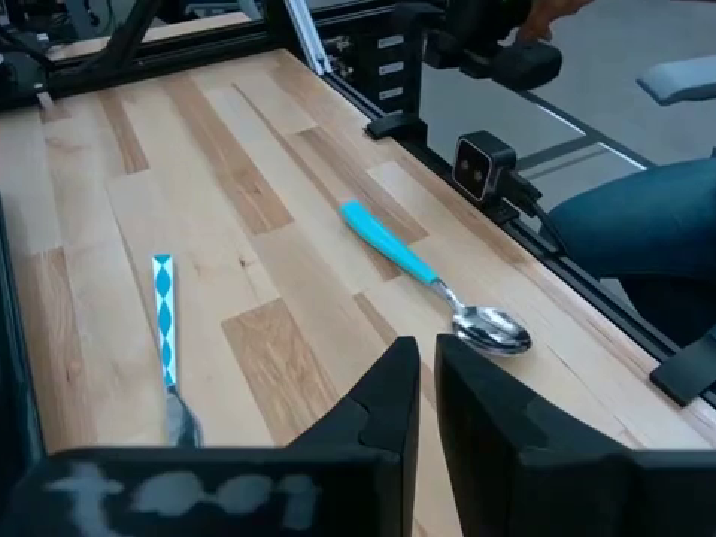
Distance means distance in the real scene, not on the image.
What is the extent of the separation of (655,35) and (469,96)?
160.8cm

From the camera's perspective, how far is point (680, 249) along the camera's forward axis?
583 millimetres

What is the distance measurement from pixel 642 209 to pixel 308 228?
0.46m

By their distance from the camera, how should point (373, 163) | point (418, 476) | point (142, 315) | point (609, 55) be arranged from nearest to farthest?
point (418, 476) → point (142, 315) → point (373, 163) → point (609, 55)

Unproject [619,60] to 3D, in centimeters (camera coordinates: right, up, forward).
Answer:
(158.2, 125.8, 282.4)

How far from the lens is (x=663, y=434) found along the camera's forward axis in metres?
0.27

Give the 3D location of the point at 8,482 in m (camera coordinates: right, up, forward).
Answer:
(-0.187, -0.115, 0.267)

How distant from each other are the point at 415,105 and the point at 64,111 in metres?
0.54

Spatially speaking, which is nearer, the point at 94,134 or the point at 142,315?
the point at 142,315

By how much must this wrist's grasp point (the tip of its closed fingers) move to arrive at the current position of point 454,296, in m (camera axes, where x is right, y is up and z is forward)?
(0.053, 0.000, 0.236)

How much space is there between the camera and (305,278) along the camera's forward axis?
371mm

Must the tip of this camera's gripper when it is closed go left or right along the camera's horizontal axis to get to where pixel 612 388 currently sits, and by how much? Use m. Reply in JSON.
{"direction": "right", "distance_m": 0.141}

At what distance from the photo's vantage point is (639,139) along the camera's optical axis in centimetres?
219.3

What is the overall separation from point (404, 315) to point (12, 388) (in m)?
0.25

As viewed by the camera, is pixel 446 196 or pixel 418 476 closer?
pixel 418 476

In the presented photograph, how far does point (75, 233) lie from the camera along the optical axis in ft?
1.39

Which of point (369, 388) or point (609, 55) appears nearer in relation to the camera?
point (369, 388)

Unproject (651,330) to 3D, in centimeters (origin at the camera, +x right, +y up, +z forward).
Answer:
(20.2, -4.3, 31.9)

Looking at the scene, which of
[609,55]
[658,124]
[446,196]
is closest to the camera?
[446,196]

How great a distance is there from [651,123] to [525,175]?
0.85 m

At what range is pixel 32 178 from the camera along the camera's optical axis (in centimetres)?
48.7

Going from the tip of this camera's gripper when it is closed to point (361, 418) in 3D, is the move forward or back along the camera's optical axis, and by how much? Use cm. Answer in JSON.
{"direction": "back", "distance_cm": 4.2}

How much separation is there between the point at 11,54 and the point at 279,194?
1.445ft

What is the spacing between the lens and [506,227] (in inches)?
15.83

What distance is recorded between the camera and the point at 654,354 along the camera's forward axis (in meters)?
0.30

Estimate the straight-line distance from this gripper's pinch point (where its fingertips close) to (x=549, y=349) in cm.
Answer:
23.4

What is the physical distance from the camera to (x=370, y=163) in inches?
18.89
